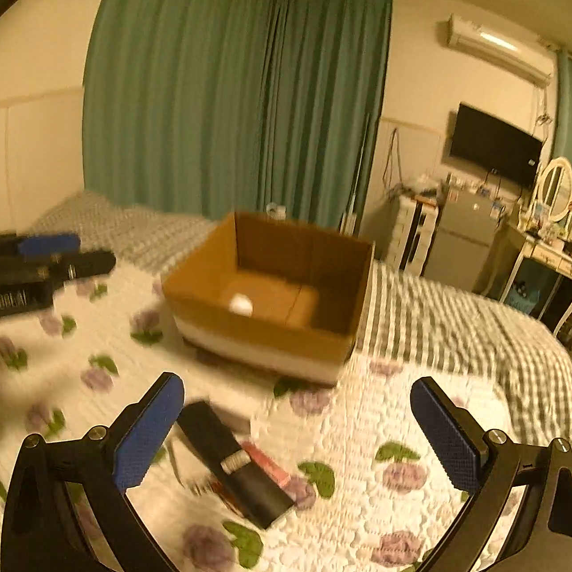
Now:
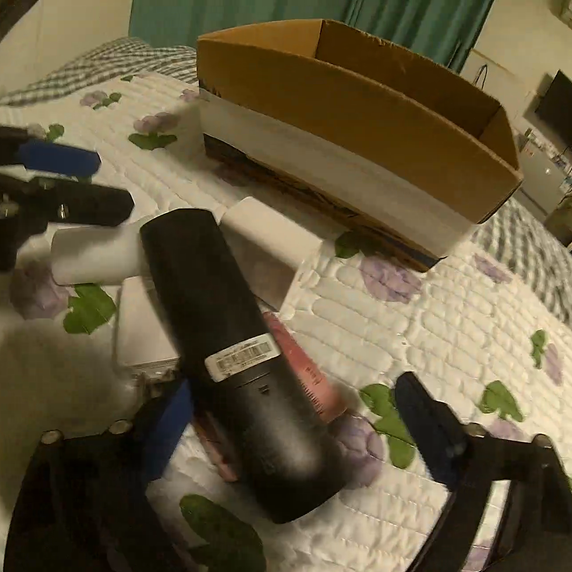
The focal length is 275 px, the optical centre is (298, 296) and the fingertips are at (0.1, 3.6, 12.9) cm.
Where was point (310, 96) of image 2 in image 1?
[234, 326]
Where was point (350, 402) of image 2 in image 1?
[293, 473]
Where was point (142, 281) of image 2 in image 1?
[180, 438]
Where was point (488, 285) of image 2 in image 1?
[381, 381]
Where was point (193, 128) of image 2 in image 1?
[171, 323]
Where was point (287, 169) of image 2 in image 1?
[235, 355]
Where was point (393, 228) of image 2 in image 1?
[302, 375]
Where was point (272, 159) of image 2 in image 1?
[226, 351]
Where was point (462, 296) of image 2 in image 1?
[359, 397]
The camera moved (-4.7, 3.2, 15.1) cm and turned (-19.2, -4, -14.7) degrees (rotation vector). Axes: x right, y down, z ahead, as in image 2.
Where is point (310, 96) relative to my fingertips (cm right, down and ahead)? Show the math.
In image 1: (234, 326)
Lens distortion: too large to triangulate
Depth by eye ~ 11.8 cm
Right of the camera ~ 0.6 cm
Down from the camera ~ -10.7 cm
From the fingertips = (right, down, depth) - fingertips = (0.6, -10.7, 11.8) - (0.1, 3.6, 12.9) = (0.5, -14.3, -1.1) cm
Would closing now pinch that exact spot? no
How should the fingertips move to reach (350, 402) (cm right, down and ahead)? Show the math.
In image 1: (293, 473)
Lens distortion: too large to triangulate
Depth by eye ~ 12.8 cm
Right of the camera ~ 2.6 cm
Down from the camera ~ 5.3 cm
From the fingertips = (right, down, depth) - fingertips = (2.6, 5.3, 12.8) - (0.1, 3.6, 12.9) = (2.5, 1.7, -0.1) cm
Would closing now pinch that exact spot? maybe
